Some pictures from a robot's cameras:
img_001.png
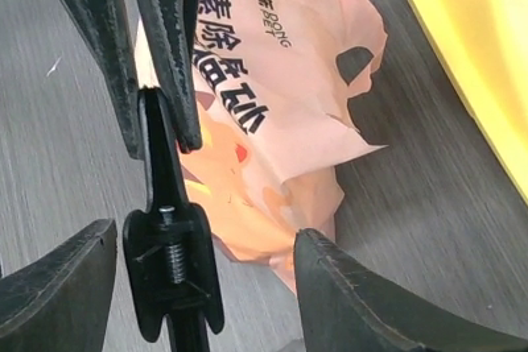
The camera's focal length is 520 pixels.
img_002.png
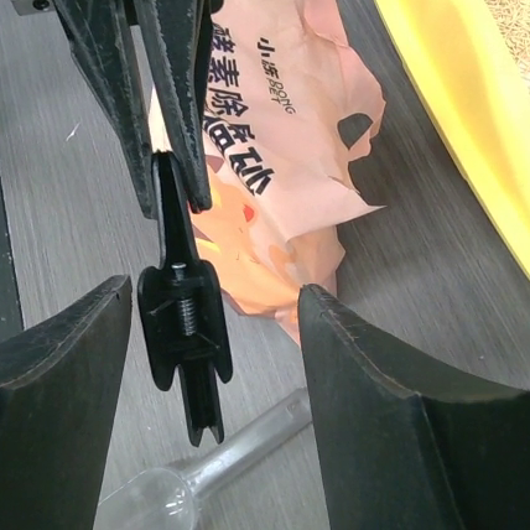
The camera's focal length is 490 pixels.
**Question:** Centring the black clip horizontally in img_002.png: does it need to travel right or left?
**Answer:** right

